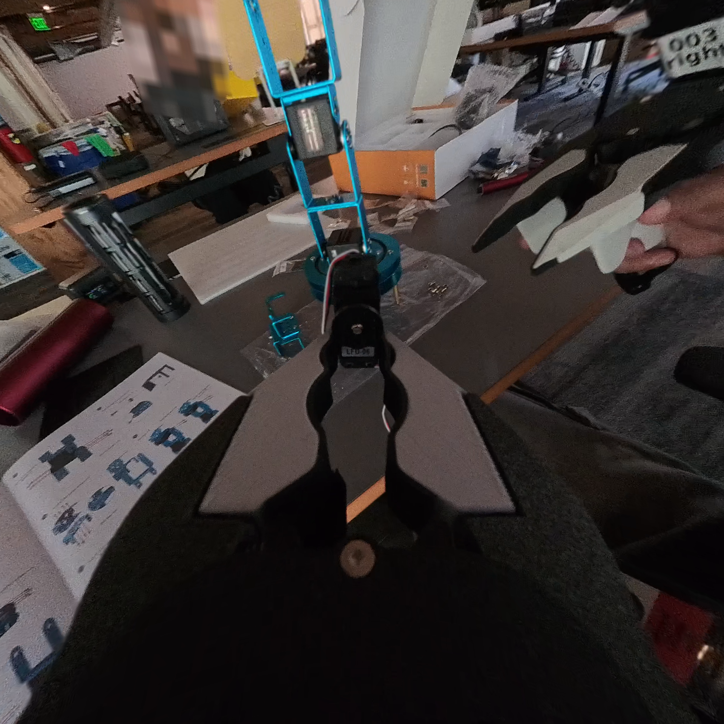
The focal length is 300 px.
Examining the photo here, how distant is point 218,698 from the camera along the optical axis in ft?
0.125

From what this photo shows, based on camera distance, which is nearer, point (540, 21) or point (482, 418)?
point (482, 418)

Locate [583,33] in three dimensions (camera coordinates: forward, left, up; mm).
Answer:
(1745, -1271, 1888)

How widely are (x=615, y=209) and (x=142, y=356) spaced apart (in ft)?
1.801

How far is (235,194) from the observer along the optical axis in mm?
1837

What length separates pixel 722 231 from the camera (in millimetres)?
212

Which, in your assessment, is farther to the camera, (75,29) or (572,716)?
(75,29)

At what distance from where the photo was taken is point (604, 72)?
379.0 centimetres

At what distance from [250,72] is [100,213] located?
119.9cm

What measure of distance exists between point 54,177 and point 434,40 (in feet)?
12.794

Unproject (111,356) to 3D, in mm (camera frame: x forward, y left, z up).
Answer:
(464, 382, 8)

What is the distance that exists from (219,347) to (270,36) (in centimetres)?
138.1

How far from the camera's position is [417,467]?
2.83 inches

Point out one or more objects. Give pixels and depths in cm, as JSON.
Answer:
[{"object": "red cylinder", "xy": [51, 352], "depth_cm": 42.1}, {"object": "small black servo motor", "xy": [355, 298], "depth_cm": 12.7}, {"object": "black cylinder", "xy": [125, 254], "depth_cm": 42.0}, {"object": "orange-and-white box", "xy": [431, 160], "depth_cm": 55.2}]

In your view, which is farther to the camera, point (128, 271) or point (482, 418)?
point (128, 271)

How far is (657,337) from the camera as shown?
45.75 inches

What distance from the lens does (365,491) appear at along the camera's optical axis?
255mm

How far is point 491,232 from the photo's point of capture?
22.8 centimetres
